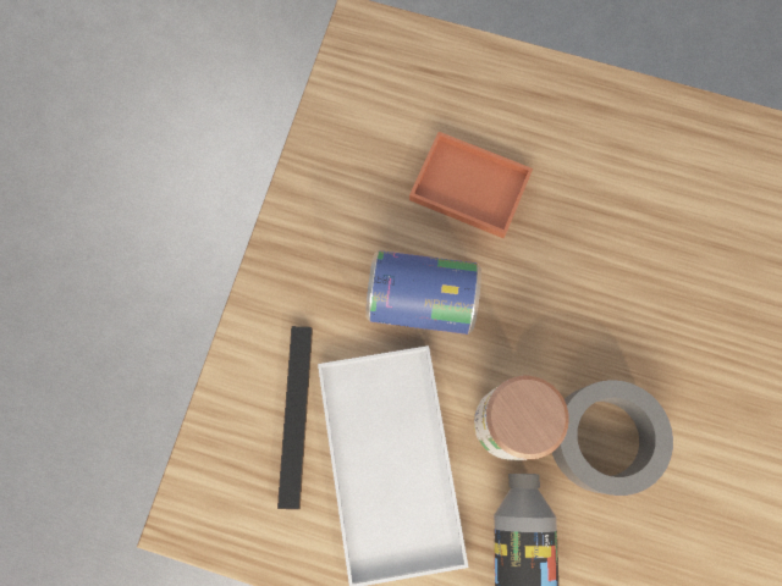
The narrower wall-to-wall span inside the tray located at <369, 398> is 11.1 cm.
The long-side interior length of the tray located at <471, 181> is 10.6 cm.
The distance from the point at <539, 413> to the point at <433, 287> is 15.8 cm.
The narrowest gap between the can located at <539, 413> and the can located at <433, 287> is 6.1 cm.
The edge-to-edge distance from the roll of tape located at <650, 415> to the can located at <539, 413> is 0.5 cm.
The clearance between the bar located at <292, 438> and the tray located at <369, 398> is 1.0 cm.
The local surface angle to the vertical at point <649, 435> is 1 degree.
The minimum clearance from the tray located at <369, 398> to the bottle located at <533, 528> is 2.5 cm.
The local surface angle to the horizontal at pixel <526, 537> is 9 degrees.
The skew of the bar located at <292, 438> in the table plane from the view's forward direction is 3 degrees.
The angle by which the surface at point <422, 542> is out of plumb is 90 degrees.
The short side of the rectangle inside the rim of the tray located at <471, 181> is 7.5 cm.
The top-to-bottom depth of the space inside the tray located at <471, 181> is 1.2 cm.
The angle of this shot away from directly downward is 13 degrees.
